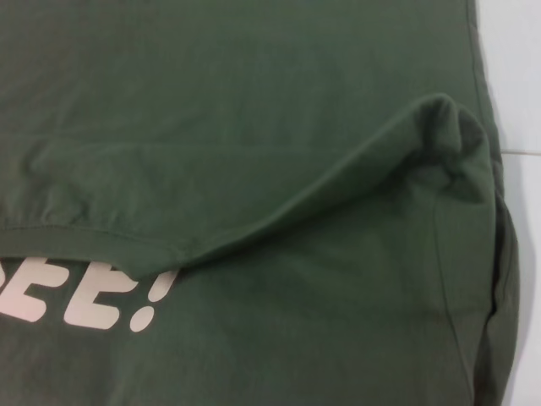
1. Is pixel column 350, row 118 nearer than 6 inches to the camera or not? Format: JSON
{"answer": false}
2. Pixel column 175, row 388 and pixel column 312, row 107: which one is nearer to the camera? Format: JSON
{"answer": "pixel column 175, row 388"}
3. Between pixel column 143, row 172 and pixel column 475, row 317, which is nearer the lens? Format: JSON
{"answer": "pixel column 475, row 317"}
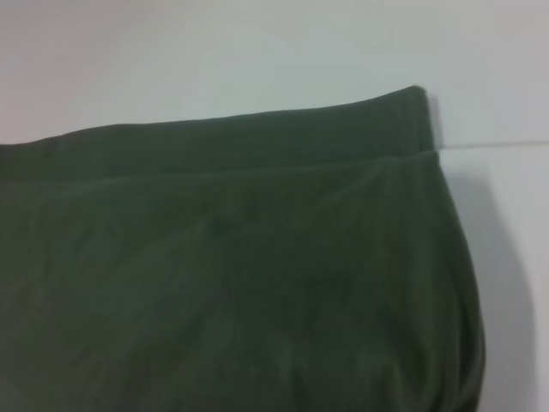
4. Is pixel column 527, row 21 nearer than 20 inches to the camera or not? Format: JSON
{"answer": true}
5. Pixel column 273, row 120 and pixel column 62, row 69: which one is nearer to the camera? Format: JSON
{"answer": "pixel column 273, row 120"}
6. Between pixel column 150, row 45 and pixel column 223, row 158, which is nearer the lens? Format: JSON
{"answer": "pixel column 223, row 158"}
